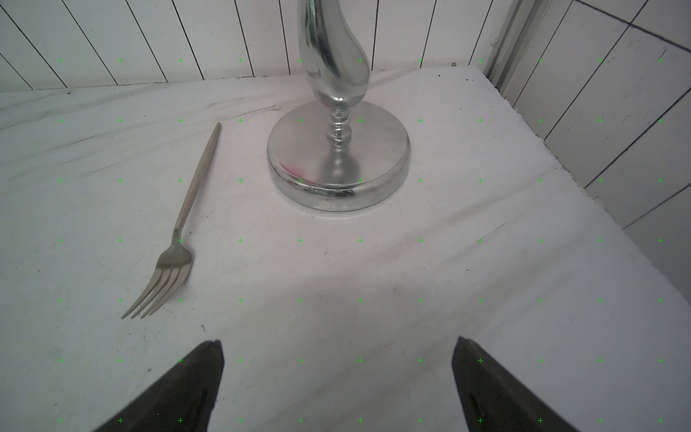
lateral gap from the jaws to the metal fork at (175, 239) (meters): 0.136 left
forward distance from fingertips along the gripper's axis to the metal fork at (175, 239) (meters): 0.110
